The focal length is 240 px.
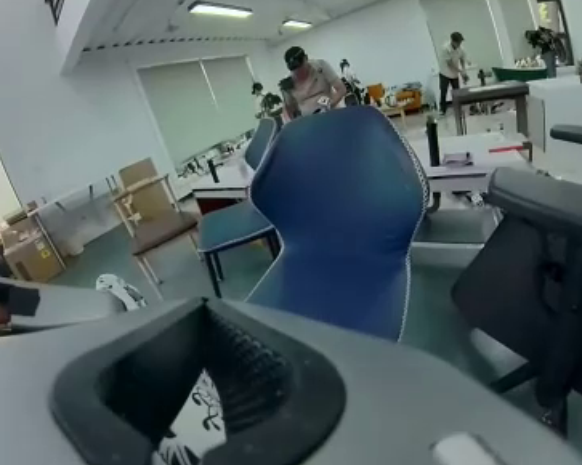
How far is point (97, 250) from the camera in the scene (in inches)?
85.85

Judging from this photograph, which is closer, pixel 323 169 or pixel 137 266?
pixel 323 169

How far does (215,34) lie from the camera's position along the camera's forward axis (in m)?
3.630

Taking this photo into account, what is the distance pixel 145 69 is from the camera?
9.421 ft

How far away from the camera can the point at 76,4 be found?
0.990 m

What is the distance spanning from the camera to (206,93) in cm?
405.6

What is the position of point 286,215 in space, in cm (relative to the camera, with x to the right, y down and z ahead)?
(-1.3, -4.8, 71.4)

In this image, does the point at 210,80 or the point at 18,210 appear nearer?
the point at 18,210

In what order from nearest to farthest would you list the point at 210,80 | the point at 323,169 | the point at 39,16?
the point at 323,169
the point at 39,16
the point at 210,80

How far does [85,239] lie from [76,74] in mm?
2399

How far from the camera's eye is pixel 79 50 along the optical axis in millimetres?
1540

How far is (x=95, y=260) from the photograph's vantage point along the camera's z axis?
1.969 m

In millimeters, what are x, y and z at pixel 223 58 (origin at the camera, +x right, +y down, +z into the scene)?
(-1250, -3777, 4284)

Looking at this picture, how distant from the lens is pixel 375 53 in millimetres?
4420

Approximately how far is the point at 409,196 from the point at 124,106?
12.678ft

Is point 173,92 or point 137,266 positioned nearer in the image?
point 137,266

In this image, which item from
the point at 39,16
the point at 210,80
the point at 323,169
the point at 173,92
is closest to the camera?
the point at 323,169

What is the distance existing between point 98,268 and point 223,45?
16.682ft

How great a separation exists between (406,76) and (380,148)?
544.8cm

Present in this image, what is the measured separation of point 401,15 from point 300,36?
2.253m

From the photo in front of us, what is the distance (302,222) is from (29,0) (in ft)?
14.661

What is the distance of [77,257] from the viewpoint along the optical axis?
2.096m

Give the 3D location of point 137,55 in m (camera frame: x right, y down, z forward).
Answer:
(-2.298, -2.830, 2.642)
